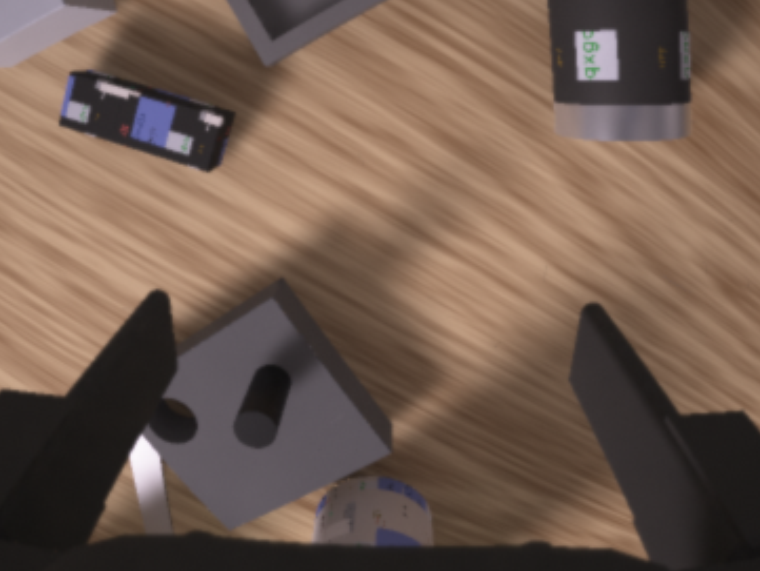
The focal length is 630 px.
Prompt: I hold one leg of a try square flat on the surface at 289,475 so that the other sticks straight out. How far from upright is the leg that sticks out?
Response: 0 deg

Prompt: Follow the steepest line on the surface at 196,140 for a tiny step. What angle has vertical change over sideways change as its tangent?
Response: 0 deg

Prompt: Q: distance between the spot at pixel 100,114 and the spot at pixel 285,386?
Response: 16.4 cm

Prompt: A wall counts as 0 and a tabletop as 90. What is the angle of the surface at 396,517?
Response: 0 deg

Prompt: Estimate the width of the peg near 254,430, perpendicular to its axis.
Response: 2.1 cm

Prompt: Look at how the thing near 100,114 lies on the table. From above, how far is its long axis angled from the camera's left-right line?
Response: 19 deg

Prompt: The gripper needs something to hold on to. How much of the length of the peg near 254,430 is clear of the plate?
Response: 4.7 cm

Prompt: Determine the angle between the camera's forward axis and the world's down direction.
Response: 20 deg

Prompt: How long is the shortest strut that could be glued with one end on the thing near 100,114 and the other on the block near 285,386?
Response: 6.8 cm

